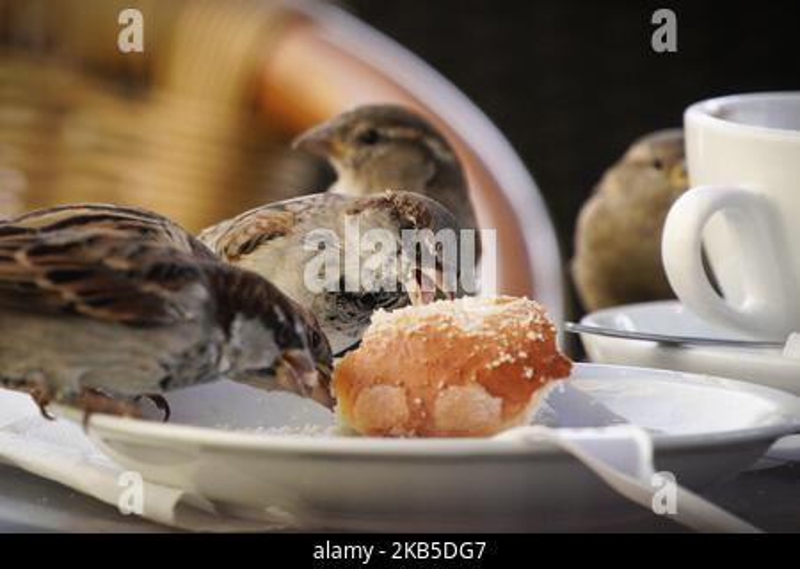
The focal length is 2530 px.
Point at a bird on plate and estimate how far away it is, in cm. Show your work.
Position in the image: (360, 260)
Endpoints: (200, 235), (463, 264)
Size in pixels = √((463 - 200)² + (264 - 235)²) = 265 px
Physical size ≈ 7.8 cm
Distance = focal length · physical size / size in pixels = 2530 · 7.8 / 265 = 74.5 cm
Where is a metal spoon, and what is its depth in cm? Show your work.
Position in the image: (671, 338)
Endpoints: (564, 328), (783, 345)
Size in pixels = √((783 - 564)² + (345 - 328)²) = 220 px
Physical size ≈ 6.5 cm
Distance = focal length · physical size / size in pixels = 2530 · 6.5 / 220 = 74.8 cm
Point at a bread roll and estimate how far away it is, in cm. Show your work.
Position in the image: (448, 368)
Endpoints: (336, 393), (557, 347)
Size in pixels = √((557 - 336)² + (393 - 347)²) = 226 px
Physical size ≈ 5.6 cm
Distance = focal length · physical size / size in pixels = 2530 · 5.6 / 226 = 62.7 cm
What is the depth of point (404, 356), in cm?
62.4
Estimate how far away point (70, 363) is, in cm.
61.1
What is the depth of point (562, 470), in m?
0.571
